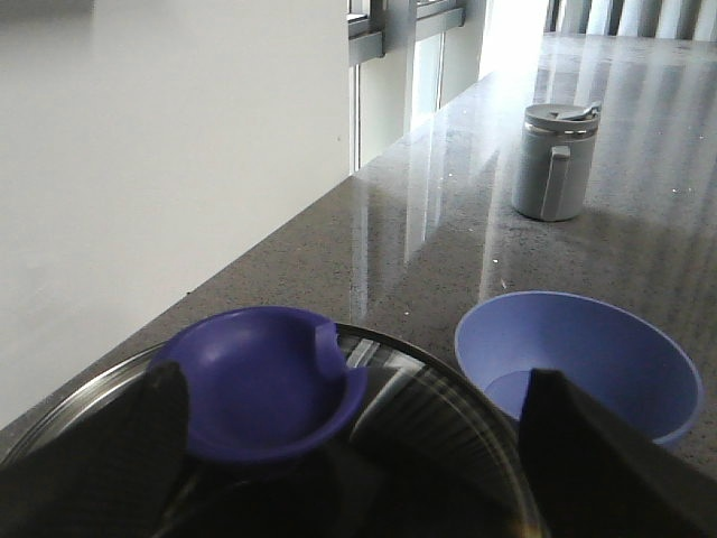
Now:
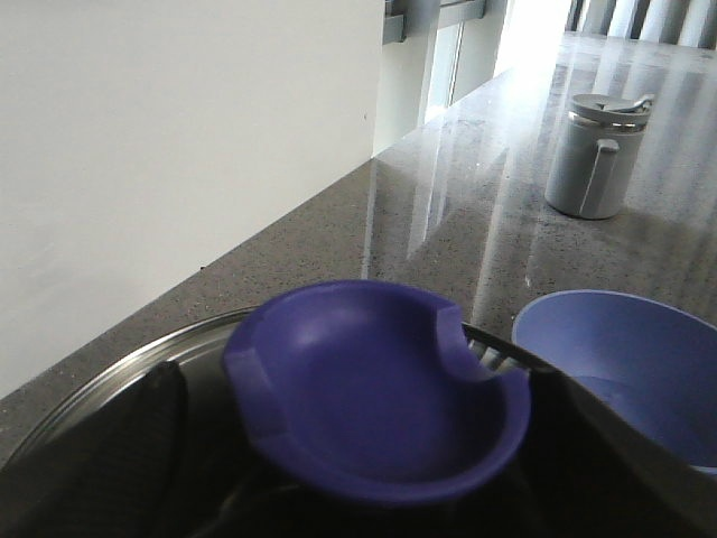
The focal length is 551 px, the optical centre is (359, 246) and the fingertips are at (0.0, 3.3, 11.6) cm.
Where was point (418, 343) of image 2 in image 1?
[300, 353]
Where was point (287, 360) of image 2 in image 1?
[197, 373]
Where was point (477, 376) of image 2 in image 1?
[338, 373]
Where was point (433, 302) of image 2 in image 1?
[313, 320]
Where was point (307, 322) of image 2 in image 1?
[215, 343]
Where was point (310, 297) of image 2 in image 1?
[219, 323]
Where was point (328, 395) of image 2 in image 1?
[223, 397]
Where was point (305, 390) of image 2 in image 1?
[205, 395]
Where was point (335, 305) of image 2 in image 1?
[238, 328]
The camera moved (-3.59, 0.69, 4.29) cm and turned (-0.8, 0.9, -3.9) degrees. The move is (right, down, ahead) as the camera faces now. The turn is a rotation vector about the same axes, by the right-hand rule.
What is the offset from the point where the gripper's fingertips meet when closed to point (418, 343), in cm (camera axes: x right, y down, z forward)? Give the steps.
Match in image 1: (300, 353)
Lens distortion: small
With the camera's turn undone = (300, 353) rotated by (0.8, -0.9, 3.9) degrees = (285, 341)
Disparity in x = 285 - 418 = -133 px
Pixels from centre = 285 - 359 = -74 px
Depth = (focal length * move right - pixels from centre * move ahead) / disparity = (551 * (-3.59) - (-74) * 4.29) / (-133) = (-1978.09 - (-317.46)) / (-133) = -1660.63 / (-133) = 12.5 cm
Right of the camera = (x - centre x) * depth / focal length = (418 - 359) * 12.5 / 551 = 1.3 cm
Down from the camera = (y - centre y) * depth / focal length = (343 - 246) * 12.5 / 551 = 2.2 cm
From the fingertips = (right, down, depth) - fingertips = (1.3, 2.2, 12.5) - (0.0, 3.3, 11.6) = (1.3, -1.1, 0.9) cm
Between the fingers? maybe
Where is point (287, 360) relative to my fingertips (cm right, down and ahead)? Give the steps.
Match in image 1: (197, 373)
Lens distortion: small
With the camera's turn undone = (197, 373) rotated by (0.8, -0.9, 3.9) degrees = (180, 354)
Disparity in x = 180 - 287 = -107 px
Pixels from centre = 180 - 359 = -179 px
Depth = (focal length * move right - pixels from centre * move ahead) / disparity = (551 * (-3.59) - (-179) * 4.29) / (-107) = (-1978.09 - (-767.91)) / (-107) = -1210.18 / (-107) = 11.3 cm
Right of the camera = (x - centre x) * depth / focal length = (287 - 359) * 11.3 / 551 = -1.5 cm
Down from the camera = (y - centre y) * depth / focal length = (360 - 246) * 11.3 / 551 = 2.3 cm
From the fingertips = (right, down, depth) - fingertips = (-1.5, 2.3, 11.3) - (0.0, 3.3, 11.6) = (-1.5, -1.0, -0.3) cm
Between the fingers? yes
